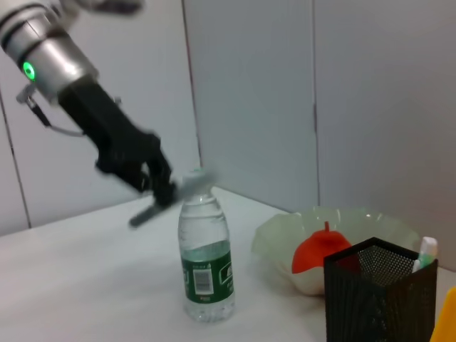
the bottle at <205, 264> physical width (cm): 5.7
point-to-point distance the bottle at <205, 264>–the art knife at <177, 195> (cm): 8.5
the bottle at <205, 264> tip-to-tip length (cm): 15.3
